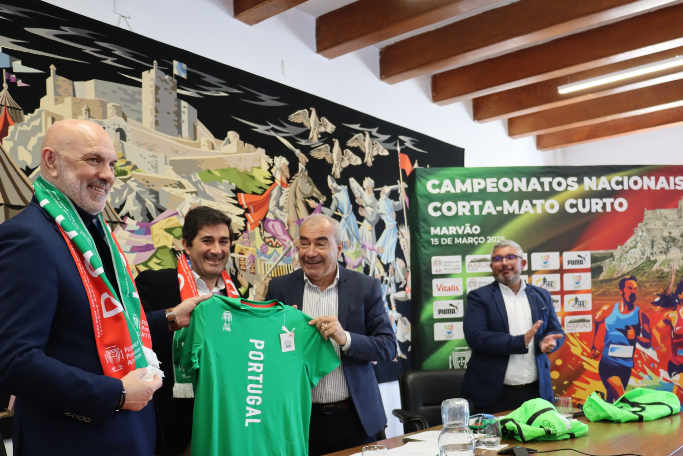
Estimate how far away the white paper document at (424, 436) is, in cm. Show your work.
Edge pixels: (404, 437), (438, 437)
True size ≈ 13.4 cm
Size in the image = 438 - 404 = 34 px
Focal length ≈ 610 px
Distance from the camera = focal length · true size / size in the image = 610 · 13.4 / 34 = 240.4 cm
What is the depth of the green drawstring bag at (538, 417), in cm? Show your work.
Edge pixels: (501, 430), (587, 425)
True size ≈ 32.5 cm
Size in the image = √((587 - 501)² + (430 - 425)²) = 86 px
Distance from the camera = focal length · true size / size in the image = 610 · 32.5 / 86 = 230.5 cm
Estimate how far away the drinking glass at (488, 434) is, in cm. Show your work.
Edge pixels: (489, 417), (489, 448)
True size ≈ 10.9 cm
Size in the image = 448 - 417 = 31 px
Distance from the camera = focal length · true size / size in the image = 610 · 10.9 / 31 = 214.5 cm
